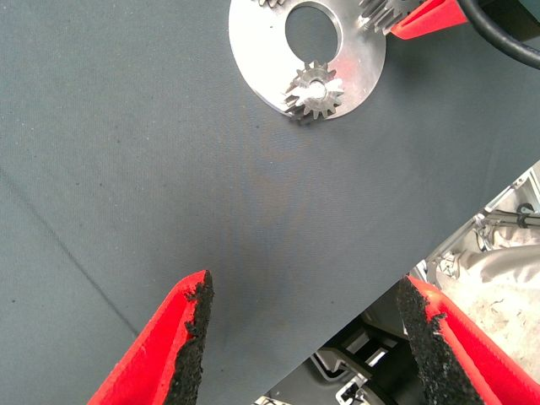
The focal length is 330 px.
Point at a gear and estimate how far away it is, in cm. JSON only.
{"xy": [315, 89], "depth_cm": 24.6}
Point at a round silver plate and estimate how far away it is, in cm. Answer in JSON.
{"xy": [267, 62], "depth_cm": 25.3}
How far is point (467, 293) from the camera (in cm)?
125.3
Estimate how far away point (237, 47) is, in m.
0.247
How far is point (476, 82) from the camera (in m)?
0.331
